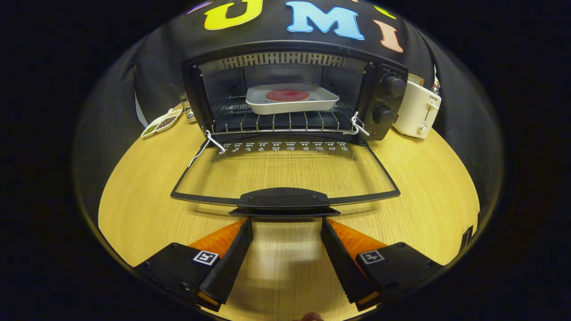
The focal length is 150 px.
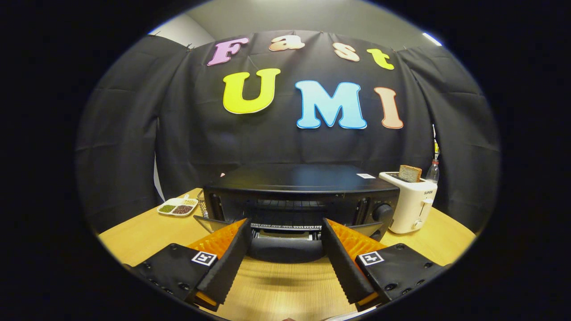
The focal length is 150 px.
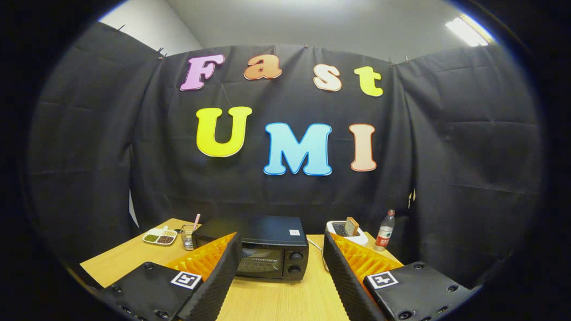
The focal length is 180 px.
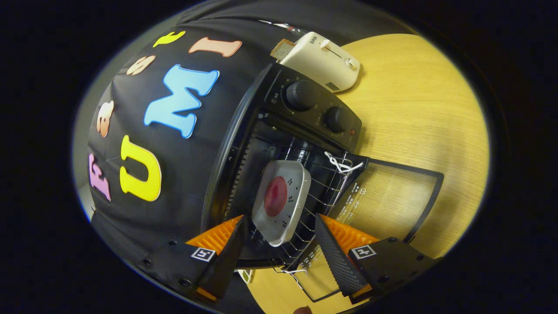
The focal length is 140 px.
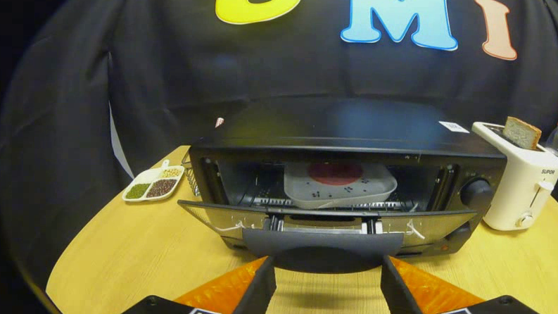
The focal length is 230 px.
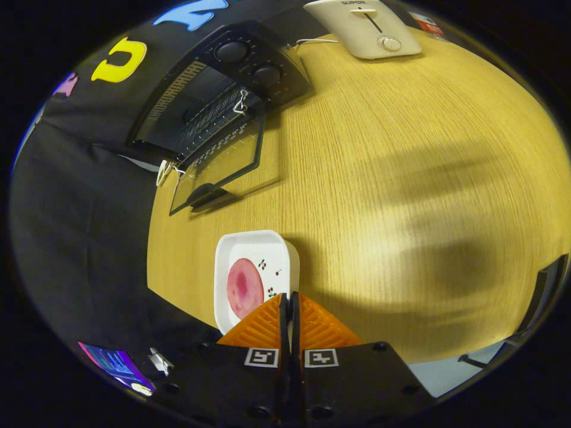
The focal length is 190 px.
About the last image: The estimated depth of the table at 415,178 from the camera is 13.9 cm.
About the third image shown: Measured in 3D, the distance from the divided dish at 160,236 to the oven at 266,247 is 53.1 cm.
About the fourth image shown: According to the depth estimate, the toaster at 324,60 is 19.2 cm from the camera.
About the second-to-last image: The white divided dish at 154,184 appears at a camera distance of 46.1 cm.
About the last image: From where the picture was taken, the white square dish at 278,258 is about 17.7 cm away.
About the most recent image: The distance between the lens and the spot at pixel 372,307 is 13.7 cm.
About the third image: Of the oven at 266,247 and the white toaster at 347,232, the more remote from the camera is the white toaster.
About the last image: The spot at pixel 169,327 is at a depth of 76.0 cm.
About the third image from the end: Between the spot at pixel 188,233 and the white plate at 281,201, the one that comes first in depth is the white plate at 281,201.
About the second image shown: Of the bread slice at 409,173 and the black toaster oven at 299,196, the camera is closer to the black toaster oven.
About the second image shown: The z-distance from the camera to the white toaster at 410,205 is 25.1 cm.
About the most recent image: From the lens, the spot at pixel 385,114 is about 16.5 cm away.
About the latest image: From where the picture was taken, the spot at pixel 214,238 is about 28.9 cm away.
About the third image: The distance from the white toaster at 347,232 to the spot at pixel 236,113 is 87.0 cm.
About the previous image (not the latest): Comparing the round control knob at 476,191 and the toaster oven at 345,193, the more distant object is the toaster oven.
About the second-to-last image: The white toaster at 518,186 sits 19.1 cm from the camera.
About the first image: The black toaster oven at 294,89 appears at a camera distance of 25.1 cm.
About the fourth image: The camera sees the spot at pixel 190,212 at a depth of 53.2 cm.
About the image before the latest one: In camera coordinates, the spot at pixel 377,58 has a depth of 56.7 cm.
